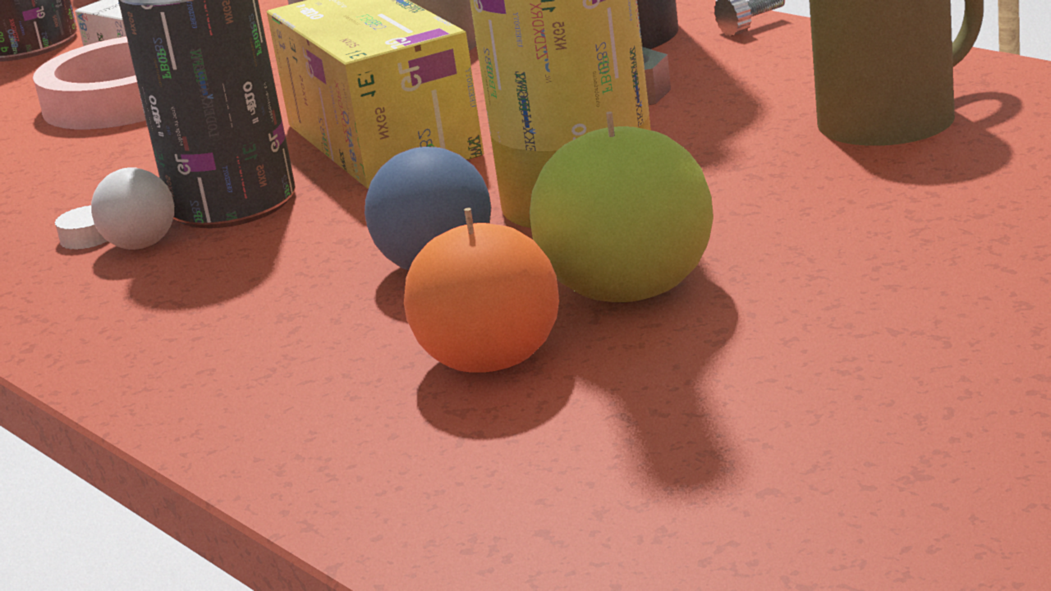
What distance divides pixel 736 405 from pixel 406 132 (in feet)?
1.01

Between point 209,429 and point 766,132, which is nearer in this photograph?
point 209,429

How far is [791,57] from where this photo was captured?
1036 mm

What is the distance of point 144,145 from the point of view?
104.6 centimetres

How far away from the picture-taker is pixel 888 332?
28.71 inches

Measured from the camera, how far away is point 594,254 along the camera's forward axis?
2.454ft

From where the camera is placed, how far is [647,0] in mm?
1070

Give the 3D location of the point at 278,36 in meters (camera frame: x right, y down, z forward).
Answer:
(-0.134, -0.141, 1.006)

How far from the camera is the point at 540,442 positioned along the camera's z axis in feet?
2.26

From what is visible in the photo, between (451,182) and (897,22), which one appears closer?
(451,182)

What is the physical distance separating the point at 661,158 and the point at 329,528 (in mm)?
211

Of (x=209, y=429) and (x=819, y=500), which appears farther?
(x=209, y=429)

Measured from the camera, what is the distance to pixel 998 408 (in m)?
0.67

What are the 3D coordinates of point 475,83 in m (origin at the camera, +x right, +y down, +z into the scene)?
(-0.029, -0.123, 1.068)

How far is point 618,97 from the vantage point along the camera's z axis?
841 mm

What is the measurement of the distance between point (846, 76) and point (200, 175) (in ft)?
1.04

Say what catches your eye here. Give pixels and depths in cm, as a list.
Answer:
- bolt [741,13]: 107.1 cm

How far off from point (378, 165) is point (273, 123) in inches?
2.30
